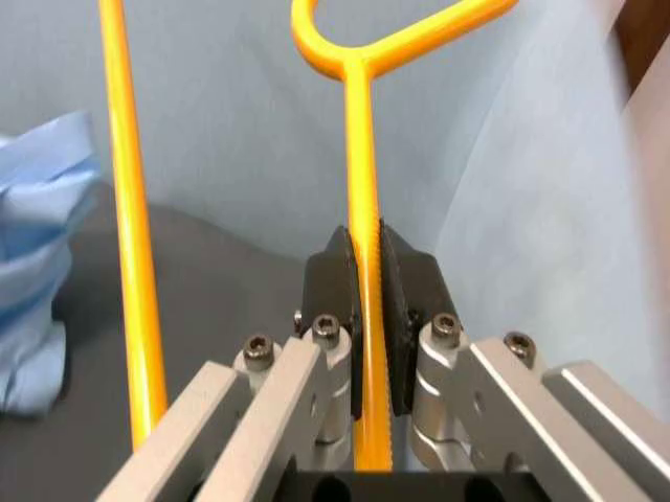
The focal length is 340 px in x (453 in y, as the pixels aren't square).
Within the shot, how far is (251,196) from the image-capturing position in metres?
0.48

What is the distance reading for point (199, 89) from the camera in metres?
0.43

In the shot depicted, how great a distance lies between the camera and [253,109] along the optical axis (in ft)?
1.39

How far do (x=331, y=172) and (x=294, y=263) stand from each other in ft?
0.36

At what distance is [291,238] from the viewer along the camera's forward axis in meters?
0.49

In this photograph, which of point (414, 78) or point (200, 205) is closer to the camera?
point (414, 78)

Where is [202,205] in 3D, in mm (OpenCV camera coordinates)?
(-194, -53, 507)

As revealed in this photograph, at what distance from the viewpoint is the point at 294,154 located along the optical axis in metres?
0.44

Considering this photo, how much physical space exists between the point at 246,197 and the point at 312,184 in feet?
0.33

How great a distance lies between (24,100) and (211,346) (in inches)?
16.44

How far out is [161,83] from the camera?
1.426 feet

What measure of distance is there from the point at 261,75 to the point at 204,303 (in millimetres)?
218

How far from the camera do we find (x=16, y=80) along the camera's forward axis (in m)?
0.48

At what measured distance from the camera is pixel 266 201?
0.48 metres

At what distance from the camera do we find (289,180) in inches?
17.88

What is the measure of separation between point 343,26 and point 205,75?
17.9 centimetres

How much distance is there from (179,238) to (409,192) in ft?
1.03

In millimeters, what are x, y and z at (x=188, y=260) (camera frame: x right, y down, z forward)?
(-190, 9, 450)

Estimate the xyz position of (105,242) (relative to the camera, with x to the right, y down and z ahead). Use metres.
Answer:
(-0.301, -0.010, 0.446)
